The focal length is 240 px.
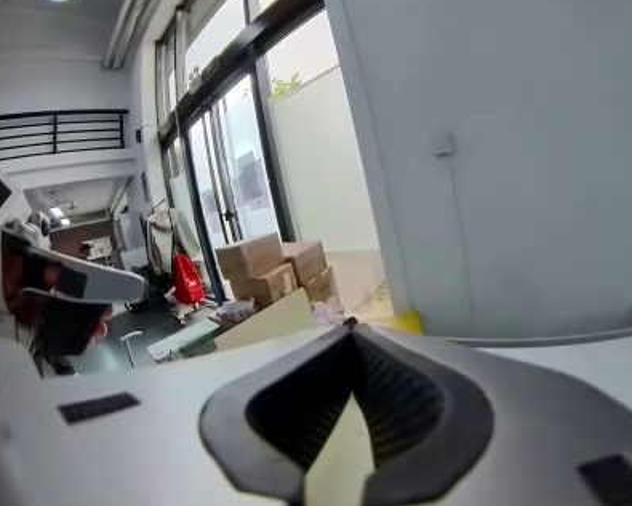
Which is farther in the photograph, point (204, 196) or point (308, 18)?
point (204, 196)

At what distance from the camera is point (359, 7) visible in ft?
2.52

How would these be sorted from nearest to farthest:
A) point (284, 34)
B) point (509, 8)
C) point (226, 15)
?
point (509, 8)
point (284, 34)
point (226, 15)

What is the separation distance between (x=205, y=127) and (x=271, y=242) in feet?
6.30

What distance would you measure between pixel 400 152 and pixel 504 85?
0.49 metres

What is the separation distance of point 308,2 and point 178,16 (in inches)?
115.23

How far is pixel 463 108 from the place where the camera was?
689 millimetres

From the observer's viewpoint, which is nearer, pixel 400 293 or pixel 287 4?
pixel 400 293

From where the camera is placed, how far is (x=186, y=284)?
2615mm

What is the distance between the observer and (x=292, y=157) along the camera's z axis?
1.73 m

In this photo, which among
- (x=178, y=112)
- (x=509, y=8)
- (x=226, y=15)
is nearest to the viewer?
(x=509, y=8)

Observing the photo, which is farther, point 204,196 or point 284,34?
point 204,196

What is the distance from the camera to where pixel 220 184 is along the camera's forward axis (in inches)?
92.49

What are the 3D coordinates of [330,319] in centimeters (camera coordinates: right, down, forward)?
(2.9, 14.0, 51.1)

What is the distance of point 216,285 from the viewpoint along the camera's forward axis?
9.817 ft

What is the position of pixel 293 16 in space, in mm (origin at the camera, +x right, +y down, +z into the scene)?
(-228, -1715, 1282)

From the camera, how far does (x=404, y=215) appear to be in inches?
38.94

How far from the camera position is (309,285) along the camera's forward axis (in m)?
1.37

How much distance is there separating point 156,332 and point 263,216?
2099 millimetres

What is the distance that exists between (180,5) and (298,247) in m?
4.27

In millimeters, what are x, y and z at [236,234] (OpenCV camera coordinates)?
(-790, -167, 2368)

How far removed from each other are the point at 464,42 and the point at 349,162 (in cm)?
93.0

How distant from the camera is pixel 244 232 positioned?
2.36 meters
